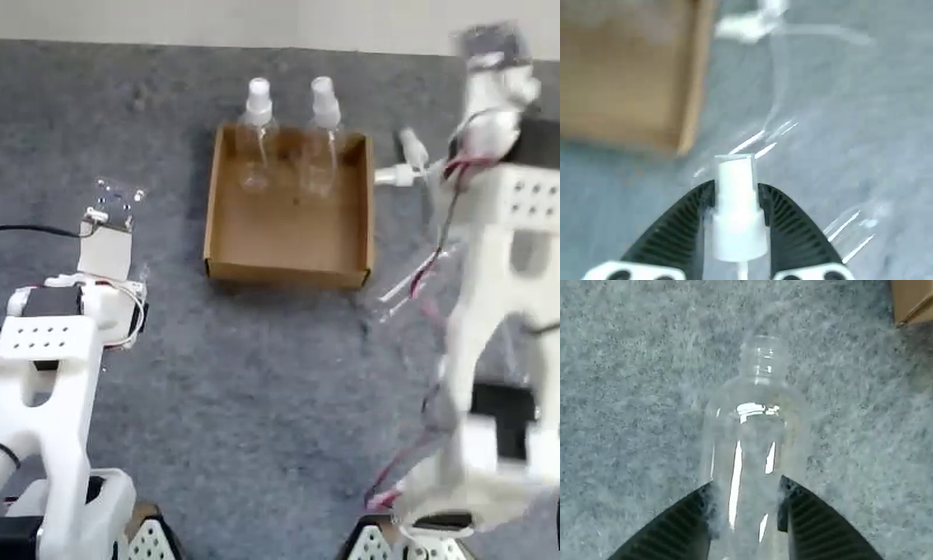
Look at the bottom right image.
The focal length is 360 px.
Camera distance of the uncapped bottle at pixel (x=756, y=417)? I'd estimate 15.4cm.
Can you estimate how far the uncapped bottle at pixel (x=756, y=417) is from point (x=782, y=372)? 2.3cm
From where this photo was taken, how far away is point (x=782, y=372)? 15.9cm from the camera.
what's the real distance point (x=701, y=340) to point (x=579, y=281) They're about 6.2cm apart.
